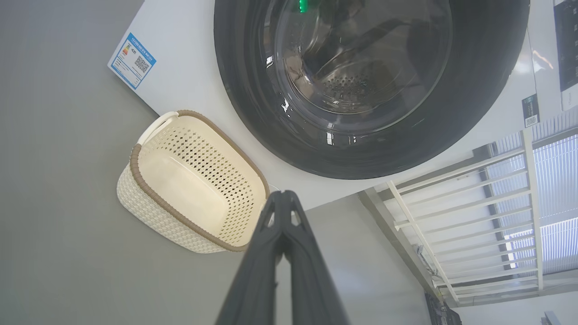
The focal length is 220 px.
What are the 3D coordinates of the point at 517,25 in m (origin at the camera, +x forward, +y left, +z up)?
(0.269, -0.298, 0.173)

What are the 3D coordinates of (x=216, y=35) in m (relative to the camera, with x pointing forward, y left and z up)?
(0.356, 0.120, 0.199)

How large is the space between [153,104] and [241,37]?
10.99 inches

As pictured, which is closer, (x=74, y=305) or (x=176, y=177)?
(x=74, y=305)

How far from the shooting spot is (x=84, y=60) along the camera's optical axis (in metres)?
0.434

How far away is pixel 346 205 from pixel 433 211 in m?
0.752

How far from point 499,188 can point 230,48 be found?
5.621 feet

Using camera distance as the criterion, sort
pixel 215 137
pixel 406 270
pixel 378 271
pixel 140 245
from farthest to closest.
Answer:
pixel 406 270 > pixel 378 271 > pixel 215 137 > pixel 140 245

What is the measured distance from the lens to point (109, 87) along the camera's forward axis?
1.506 ft

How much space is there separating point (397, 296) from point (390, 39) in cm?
152.2

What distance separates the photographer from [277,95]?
16.58 inches

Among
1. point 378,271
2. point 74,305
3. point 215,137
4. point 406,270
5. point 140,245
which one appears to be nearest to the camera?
point 74,305

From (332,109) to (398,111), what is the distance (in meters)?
0.122

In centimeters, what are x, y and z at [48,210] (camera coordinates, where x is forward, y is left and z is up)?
(30.9, 36.0, -8.0)

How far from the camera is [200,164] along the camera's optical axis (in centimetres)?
54.3

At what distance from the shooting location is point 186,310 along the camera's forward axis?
403 mm

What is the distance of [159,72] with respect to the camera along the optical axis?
1.444 ft

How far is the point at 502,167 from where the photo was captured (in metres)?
1.241

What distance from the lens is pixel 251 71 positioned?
388 millimetres

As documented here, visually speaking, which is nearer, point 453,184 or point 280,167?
point 280,167

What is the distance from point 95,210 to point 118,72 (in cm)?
29.0

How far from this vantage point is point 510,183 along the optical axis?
126.1 cm
